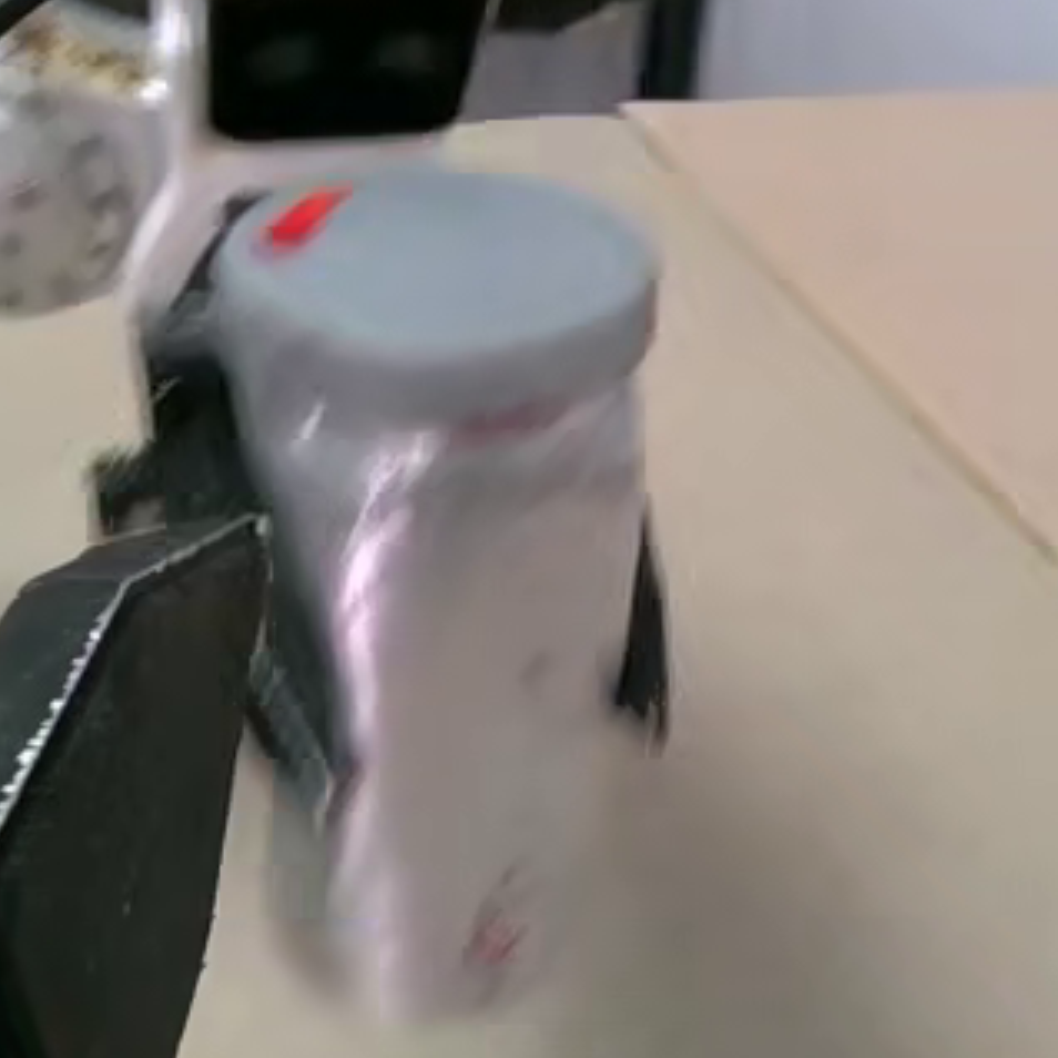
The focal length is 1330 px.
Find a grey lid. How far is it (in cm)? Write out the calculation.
Position in the image: (440, 291)
Opposite edges: (217, 292), (653, 292)
Size in the image = 653 - 217 = 436 px
True size ≈ 4.8 cm
Depth = focal length × true size / size in the image = 1330 × 4.8 / 436 = 14.6 cm
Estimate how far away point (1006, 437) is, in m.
0.515
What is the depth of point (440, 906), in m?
0.157
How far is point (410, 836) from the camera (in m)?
0.151
